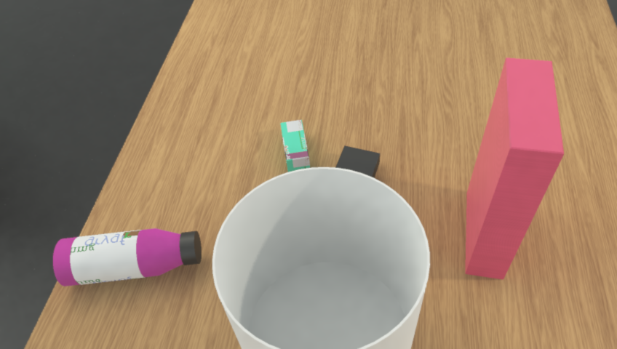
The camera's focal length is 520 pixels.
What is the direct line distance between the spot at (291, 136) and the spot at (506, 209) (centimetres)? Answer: 24.3 cm
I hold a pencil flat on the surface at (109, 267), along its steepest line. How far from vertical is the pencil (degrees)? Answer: 32°
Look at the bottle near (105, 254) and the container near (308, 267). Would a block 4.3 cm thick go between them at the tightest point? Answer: Yes
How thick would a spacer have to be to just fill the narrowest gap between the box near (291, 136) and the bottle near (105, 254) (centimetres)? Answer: 11.5 cm
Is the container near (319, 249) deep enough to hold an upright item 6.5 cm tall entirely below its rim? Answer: Yes
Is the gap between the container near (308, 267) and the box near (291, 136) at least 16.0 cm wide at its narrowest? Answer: No
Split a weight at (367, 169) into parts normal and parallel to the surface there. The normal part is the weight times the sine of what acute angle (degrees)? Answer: 90°
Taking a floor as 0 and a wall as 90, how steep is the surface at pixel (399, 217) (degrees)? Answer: 90°
